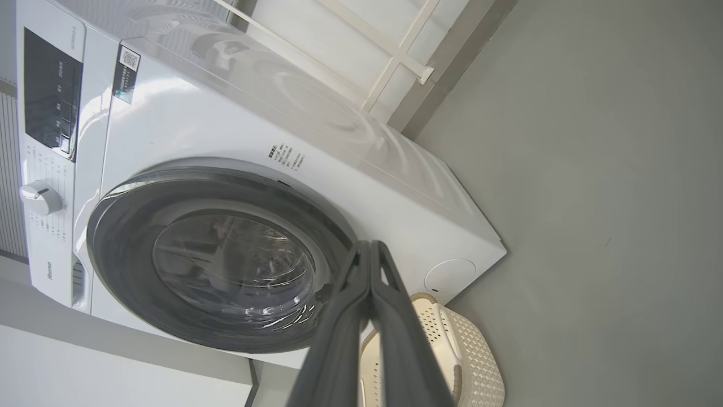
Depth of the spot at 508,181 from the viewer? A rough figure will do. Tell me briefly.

0.62m, roughly.

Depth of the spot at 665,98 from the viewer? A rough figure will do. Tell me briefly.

0.40m, roughly.

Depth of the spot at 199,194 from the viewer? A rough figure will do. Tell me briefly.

0.38m, roughly.

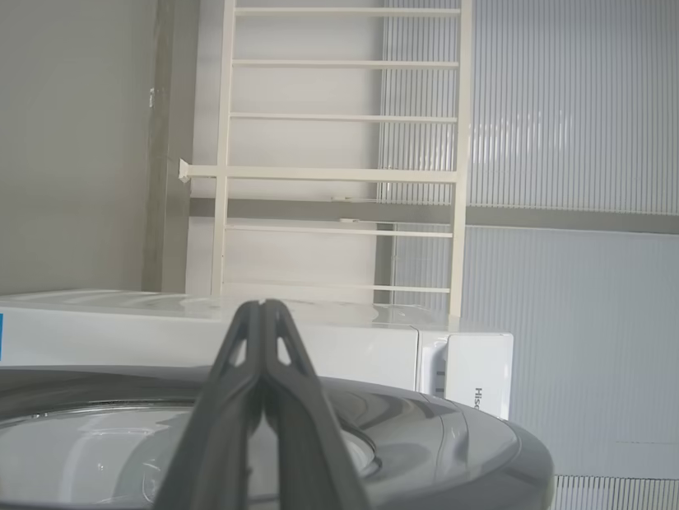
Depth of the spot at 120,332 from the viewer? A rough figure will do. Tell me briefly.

0.47m, roughly.

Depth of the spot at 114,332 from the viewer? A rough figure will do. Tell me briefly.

0.47m, roughly.

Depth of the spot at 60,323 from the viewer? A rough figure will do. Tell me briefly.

0.47m, roughly.

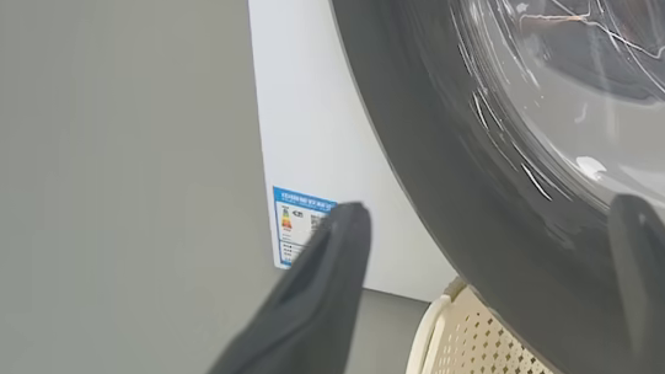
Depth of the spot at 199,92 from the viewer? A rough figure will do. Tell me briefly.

0.84m, roughly.

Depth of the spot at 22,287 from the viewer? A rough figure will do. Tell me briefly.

0.66m, roughly.

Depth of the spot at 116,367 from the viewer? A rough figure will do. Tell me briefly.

0.59m, roughly.

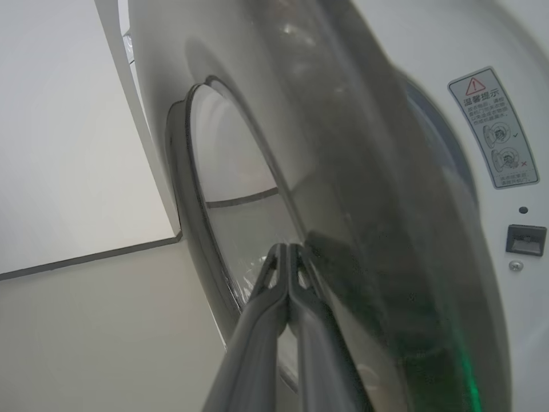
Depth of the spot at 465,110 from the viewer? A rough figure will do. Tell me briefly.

0.18m, roughly.

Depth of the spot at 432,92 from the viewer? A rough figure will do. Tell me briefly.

0.19m, roughly.

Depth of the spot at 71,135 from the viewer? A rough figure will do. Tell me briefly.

1.19m, roughly.

